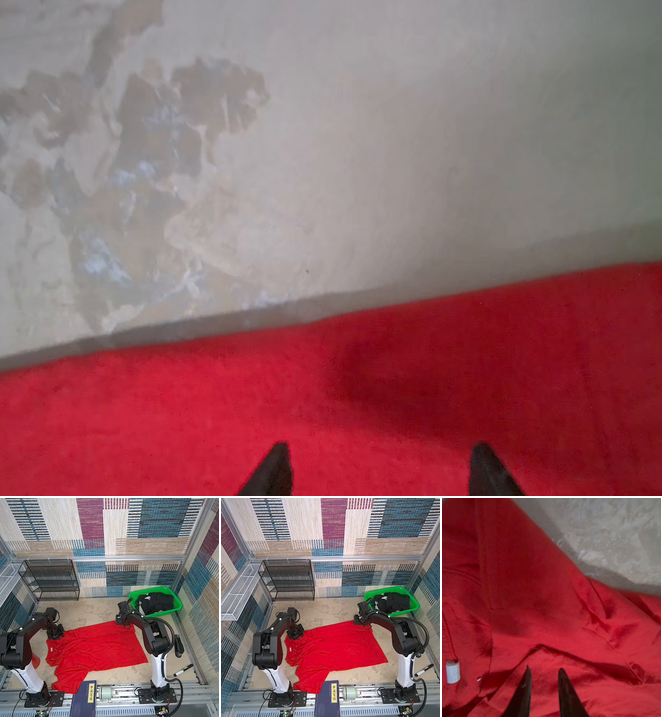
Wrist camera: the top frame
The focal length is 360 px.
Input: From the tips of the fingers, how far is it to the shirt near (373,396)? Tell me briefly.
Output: My estimate: 3 centimetres.
